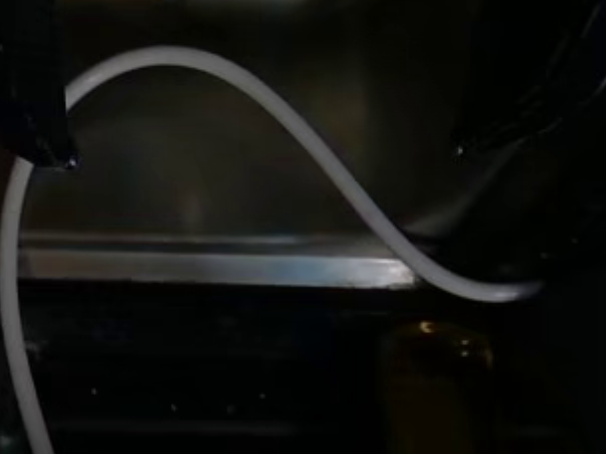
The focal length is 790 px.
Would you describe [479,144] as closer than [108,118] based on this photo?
Yes

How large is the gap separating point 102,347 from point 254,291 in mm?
115

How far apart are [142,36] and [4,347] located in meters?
0.208

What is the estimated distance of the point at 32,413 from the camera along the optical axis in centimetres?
40.7

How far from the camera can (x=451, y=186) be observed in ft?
1.398

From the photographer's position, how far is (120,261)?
451 mm

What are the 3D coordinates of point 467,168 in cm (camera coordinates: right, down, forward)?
(8.1, -2.9, 41.5)

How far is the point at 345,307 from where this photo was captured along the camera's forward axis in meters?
0.493

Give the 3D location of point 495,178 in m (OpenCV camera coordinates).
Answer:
(0.092, -0.024, 0.401)

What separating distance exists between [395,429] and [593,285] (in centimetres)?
14.8

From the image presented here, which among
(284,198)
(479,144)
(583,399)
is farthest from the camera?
(284,198)

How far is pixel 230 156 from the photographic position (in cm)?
47.3

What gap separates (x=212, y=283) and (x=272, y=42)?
0.152 meters

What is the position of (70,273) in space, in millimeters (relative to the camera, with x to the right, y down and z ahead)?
(-135, 27, 449)

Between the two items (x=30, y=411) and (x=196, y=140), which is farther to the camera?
(x=196, y=140)

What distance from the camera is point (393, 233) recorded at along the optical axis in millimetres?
439

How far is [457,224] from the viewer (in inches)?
17.31

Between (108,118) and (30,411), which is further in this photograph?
(108,118)

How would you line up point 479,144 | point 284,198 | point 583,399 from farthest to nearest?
1. point 284,198
2. point 583,399
3. point 479,144

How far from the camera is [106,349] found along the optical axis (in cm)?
51.1

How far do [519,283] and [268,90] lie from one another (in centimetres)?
17.3

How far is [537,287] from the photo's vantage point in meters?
0.439
